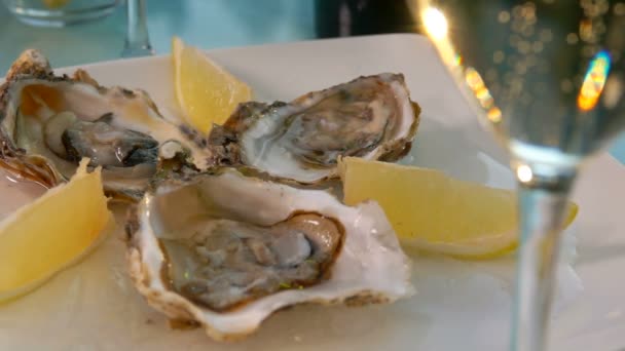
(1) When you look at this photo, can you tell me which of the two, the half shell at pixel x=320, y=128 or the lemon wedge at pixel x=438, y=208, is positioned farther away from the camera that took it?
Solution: the half shell
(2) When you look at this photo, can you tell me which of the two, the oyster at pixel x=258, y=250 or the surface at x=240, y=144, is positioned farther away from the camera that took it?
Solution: the surface at x=240, y=144
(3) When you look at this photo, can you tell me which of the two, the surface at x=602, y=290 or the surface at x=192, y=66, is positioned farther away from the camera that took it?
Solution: the surface at x=192, y=66
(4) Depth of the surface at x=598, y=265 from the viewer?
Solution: 398 mm
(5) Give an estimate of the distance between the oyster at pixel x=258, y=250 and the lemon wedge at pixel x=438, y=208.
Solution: 64 mm
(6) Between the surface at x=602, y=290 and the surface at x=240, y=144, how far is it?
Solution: 143 mm
